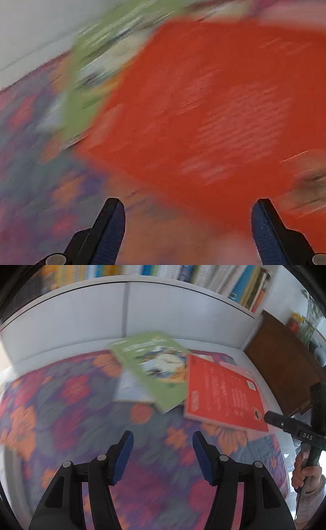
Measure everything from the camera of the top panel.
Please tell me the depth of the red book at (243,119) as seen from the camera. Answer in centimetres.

Depth: 16.3 cm.

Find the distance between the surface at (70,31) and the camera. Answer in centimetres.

46.4 cm or so.

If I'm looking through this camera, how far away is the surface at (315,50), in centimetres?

Looks like 15.9 cm.

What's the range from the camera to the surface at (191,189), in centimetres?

16.1 cm, roughly.

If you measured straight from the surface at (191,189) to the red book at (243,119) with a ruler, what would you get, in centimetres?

It's about 5.0 cm.

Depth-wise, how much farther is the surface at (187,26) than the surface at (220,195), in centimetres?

My estimate is 8.6 cm.

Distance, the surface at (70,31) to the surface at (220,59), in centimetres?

That's roughly 36.1 cm.

